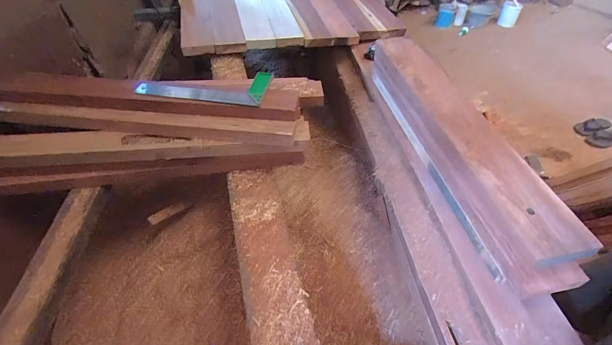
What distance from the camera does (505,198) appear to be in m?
0.56

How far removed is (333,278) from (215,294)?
32.3cm

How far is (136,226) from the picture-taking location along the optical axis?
92.2 centimetres

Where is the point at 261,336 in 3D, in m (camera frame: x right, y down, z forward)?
(-0.077, 0.284, 0.542)

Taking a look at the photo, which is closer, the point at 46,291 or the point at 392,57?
the point at 46,291

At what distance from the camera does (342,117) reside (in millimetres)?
1308

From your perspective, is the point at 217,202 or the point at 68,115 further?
the point at 217,202

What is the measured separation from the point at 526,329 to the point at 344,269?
1.466 ft

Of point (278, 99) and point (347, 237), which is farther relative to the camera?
point (347, 237)

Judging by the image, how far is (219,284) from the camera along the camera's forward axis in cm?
84.7

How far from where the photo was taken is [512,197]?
55.7 centimetres

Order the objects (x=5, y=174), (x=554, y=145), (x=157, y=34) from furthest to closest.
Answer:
(x=554, y=145), (x=157, y=34), (x=5, y=174)

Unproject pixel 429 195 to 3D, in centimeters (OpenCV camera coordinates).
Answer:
(28.9, 5.4, 73.1)

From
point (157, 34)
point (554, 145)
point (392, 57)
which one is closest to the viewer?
point (392, 57)

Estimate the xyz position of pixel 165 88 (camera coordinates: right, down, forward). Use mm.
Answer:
(-332, -199, 731)

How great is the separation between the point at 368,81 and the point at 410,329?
791mm

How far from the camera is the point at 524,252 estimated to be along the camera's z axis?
0.50m

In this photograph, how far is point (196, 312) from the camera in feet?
2.73

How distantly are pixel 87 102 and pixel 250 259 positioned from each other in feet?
1.75

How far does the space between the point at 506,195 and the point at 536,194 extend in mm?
56

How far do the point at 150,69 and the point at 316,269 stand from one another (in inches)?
39.82

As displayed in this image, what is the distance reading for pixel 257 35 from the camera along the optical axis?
4.340 ft

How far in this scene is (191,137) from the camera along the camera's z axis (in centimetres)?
70.4
